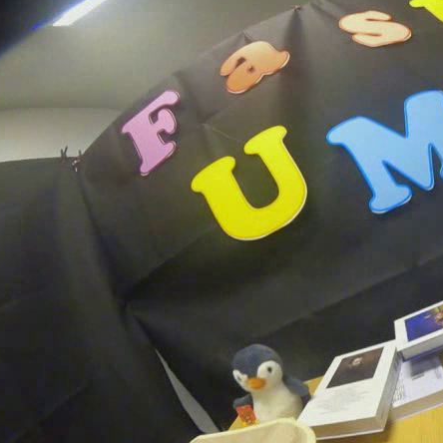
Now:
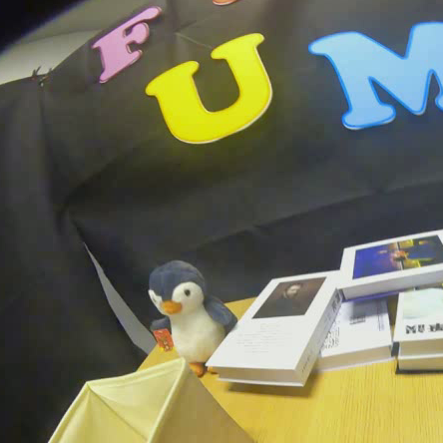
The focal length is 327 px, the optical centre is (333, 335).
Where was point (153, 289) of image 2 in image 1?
[237, 369]
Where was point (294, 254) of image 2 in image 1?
[351, 333]
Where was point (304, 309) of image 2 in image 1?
[371, 374]
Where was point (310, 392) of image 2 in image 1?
[389, 438]
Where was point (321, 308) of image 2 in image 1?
[386, 370]
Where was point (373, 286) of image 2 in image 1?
[425, 344]
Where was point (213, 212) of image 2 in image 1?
[271, 301]
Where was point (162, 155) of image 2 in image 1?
[216, 250]
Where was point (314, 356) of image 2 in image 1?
[387, 408]
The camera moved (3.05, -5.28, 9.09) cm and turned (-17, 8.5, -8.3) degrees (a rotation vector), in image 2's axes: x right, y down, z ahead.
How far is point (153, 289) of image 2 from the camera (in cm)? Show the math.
In image 1: (237, 369)
Lens distortion: too large to triangulate
Estimated depth ~ 49.2 cm
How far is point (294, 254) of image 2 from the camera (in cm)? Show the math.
In image 1: (351, 333)
Lens distortion: too large to triangulate
Estimated depth ~ 81.5 cm
